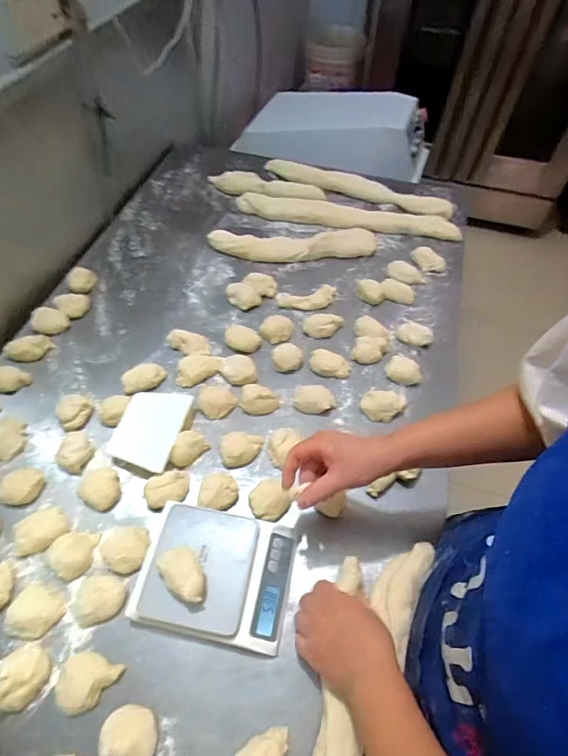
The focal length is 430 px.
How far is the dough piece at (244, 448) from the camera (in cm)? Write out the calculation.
Endpoints: (219, 447), (262, 447)
Real size: about 6.5 cm
Size in the image = 262 - 219 = 43 px
Distance from the camera = focal length * real size / size in the image = 430 * 6.5 / 43 = 65.0 cm
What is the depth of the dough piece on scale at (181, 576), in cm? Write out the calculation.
Endpoints: (185, 546), (185, 604)
Real size: about 6.9 cm
Size in the image = 604 - 546 = 58 px
Distance from the camera = focal length * real size / size in the image = 430 * 6.9 / 58 = 51.2 cm
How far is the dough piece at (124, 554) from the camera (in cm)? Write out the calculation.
Endpoints: (98, 547), (148, 547)
Real size: about 6.7 cm
Size in the image = 148 - 98 = 50 px
Distance from the camera = focal length * real size / size in the image = 430 * 6.7 / 50 = 57.6 cm
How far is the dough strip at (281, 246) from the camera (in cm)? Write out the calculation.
Endpoints: (211, 246), (377, 245)
Real size: about 35.7 cm
Size in the image = sqrt((377 - 211)^2 + (246 - 245)^2) = 166 px
Distance from the camera = focal length * real size / size in the image = 430 * 35.7 / 166 = 92.5 cm
